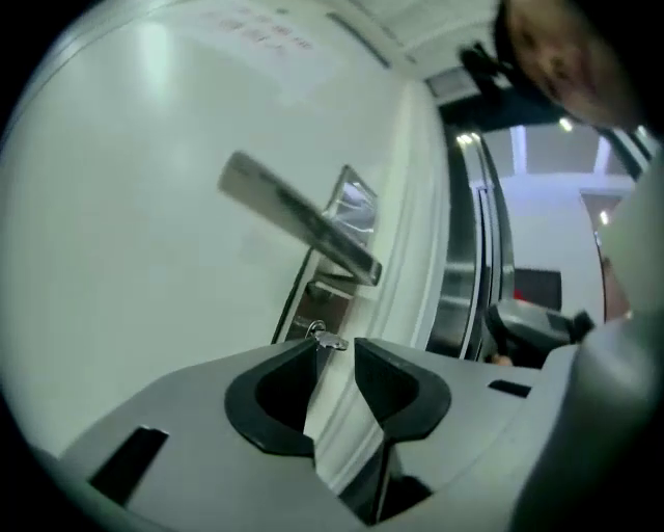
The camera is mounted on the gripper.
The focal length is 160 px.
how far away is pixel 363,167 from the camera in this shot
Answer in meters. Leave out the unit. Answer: 0.195
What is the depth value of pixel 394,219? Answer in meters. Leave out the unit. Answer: 0.201
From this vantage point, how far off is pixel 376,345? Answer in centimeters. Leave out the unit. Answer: 9.1
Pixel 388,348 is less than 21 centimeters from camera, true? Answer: Yes.
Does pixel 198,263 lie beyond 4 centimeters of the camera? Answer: Yes.
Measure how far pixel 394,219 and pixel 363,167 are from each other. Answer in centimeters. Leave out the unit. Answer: 8.4
